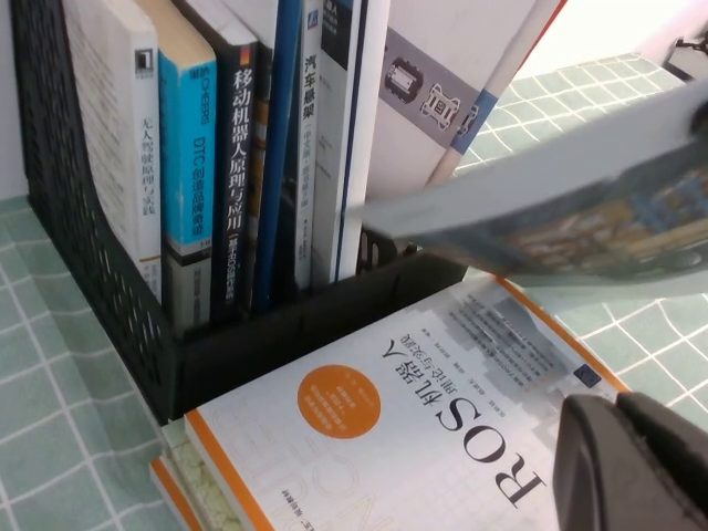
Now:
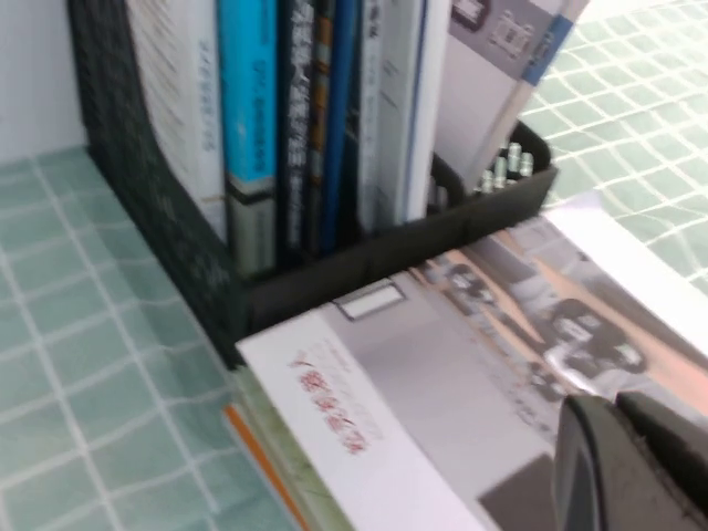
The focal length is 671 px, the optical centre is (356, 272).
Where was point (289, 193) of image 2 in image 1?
[225, 253]
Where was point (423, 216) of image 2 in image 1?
[354, 274]
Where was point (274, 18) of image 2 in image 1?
[214, 98]
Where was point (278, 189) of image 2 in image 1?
[215, 250]
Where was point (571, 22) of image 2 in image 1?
[494, 97]
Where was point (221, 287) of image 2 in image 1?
[154, 342]
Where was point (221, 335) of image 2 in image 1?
[152, 387]
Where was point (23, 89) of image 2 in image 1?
out of view
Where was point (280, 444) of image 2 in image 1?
[209, 501]
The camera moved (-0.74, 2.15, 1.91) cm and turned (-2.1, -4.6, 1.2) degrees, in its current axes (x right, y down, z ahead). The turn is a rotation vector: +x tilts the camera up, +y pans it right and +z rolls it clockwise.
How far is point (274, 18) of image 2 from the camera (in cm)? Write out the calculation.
Match in image 1: (214, 98)
Lens distortion: small
With the camera's turn undone = (214, 98) rotated by (2.1, 4.6, -1.2) degrees = (264, 77)
Disparity in y = 77 - 18 = 59 px
Pixels from centre = 77 - 272 = -195 px
Depth = (focal length × move down - pixels from centre × move ahead) / disparity = (671 × 2.15 - (-195) × 1.91) / 59 = (1442.65 - (-372.45)) / 59 = 1815.1 / 59 = 30.8 cm
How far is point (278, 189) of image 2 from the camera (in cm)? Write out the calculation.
Match in image 1: (215, 250)
Lens distortion: small
With the camera's turn undone = (215, 250) rotated by (2.1, 4.6, -1.2) degrees = (270, 228)
Disparity in y = 228 - 189 = 39 px
Pixels from centre = 228 - 272 = -44 px
Depth = (focal length × move down - pixels from centre × move ahead) / disparity = (671 × 2.15 - (-44) × 1.91) / 39 = (1442.65 - (-84.04)) / 39 = 1526.69 / 39 = 39.1 cm
